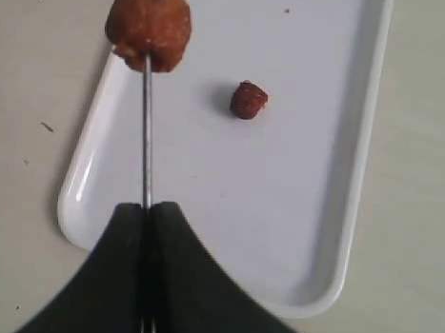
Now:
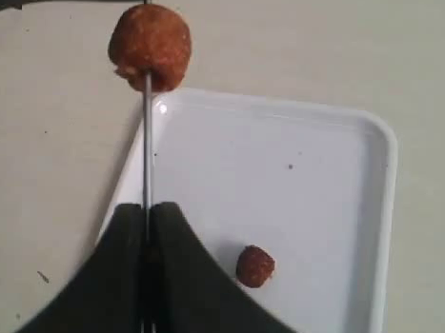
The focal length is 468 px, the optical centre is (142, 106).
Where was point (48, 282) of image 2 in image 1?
[52, 131]
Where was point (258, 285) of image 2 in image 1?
[252, 116]
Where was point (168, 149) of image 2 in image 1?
hidden
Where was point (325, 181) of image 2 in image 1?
[321, 22]
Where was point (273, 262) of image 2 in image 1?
[266, 95]
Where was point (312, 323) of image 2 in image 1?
[301, 147]
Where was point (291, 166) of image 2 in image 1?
[287, 11]
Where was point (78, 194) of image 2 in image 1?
[77, 52]
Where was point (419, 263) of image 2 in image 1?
[409, 89]
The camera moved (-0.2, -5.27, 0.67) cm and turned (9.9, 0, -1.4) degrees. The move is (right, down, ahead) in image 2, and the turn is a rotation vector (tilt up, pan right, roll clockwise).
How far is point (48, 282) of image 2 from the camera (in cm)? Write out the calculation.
Same point in image 1: (52, 131)
Lens distortion: small
With the camera's turn undone = (52, 131) rotated by (-9.9, 0, 1.4) degrees = (48, 211)
Disparity in y = 211 - 282 = -71 px
Pixels from centre = 211 - 106 = 105 px
Depth = (focal length * move down - pixels from centre * move ahead) / disparity = (468 * (-5.27) - 105 * 0.67) / (-71) = (-2466.36 - 70.35) / (-71) = -2536.71 / (-71) = 35.7 cm
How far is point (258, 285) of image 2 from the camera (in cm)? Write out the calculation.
Same point in image 1: (252, 116)
Lens distortion: small
With the camera's turn undone = (252, 116) rotated by (-9.9, 0, 1.4) degrees = (253, 201)
Disparity in y = 201 - 285 = -84 px
Pixels from centre = 201 - 106 = 95 px
Depth = (focal length * move down - pixels from centre * move ahead) / disparity = (468 * (-5.27) - 95 * 0.67) / (-84) = (-2466.36 - 63.65) / (-84) = -2530.01 / (-84) = 30.1 cm
